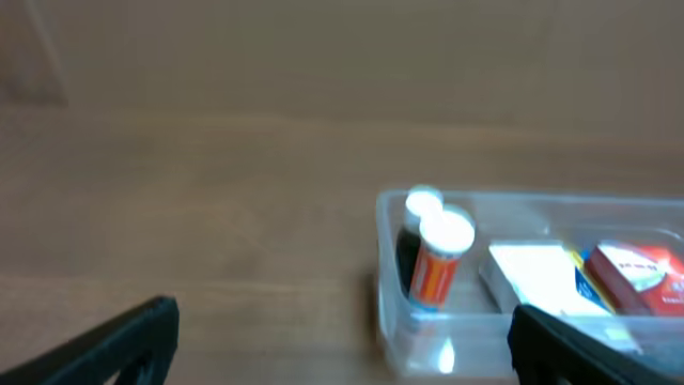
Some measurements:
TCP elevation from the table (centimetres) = 20.0
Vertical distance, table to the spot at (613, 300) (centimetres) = 4.4
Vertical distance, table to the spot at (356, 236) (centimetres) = 0.0
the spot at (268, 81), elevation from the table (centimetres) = 6.3
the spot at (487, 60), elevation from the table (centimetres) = 11.8
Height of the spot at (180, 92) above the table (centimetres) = 3.8
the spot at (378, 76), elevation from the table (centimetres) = 8.0
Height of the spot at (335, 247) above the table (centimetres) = 0.0
